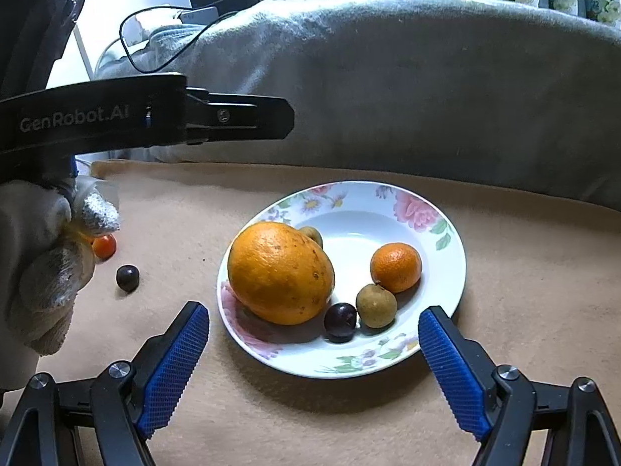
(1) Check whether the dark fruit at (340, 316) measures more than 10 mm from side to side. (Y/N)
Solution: Y.
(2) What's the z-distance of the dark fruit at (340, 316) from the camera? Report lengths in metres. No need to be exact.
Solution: 0.19 m.
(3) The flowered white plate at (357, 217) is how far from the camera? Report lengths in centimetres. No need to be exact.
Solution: 27 cm.
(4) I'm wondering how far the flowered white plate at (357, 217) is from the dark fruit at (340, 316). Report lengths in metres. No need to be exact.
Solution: 0.10 m.
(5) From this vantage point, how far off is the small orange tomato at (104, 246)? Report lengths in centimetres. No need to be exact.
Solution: 31 cm.
